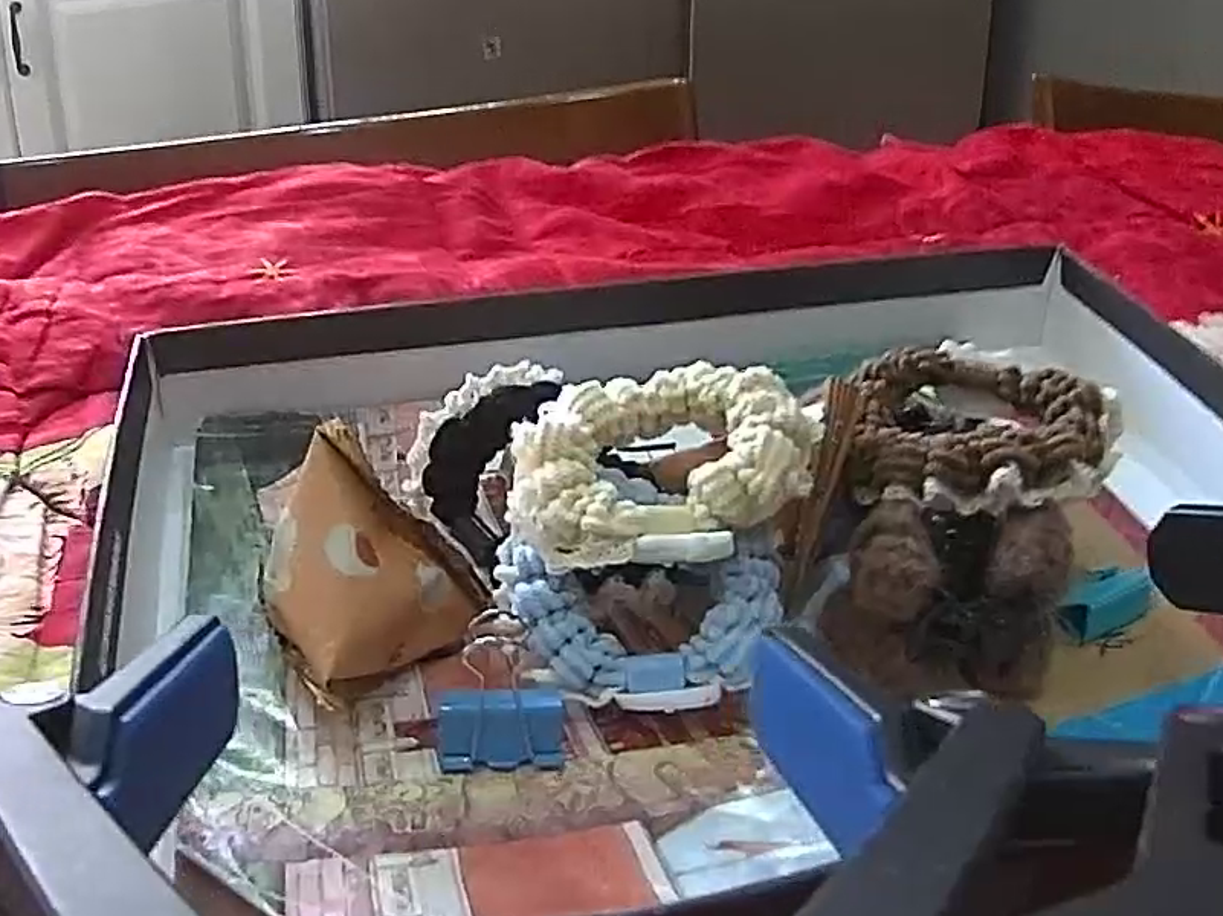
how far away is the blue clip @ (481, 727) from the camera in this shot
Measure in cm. 22.8 cm, roughly.
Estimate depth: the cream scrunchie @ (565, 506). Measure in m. It's roughly 0.242 m from the lens.
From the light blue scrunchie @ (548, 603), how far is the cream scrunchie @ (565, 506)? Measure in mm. 21 mm or so.
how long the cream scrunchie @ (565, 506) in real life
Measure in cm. It comes to about 7.0 cm.
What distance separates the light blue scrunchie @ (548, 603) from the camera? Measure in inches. Around 9.4 in.
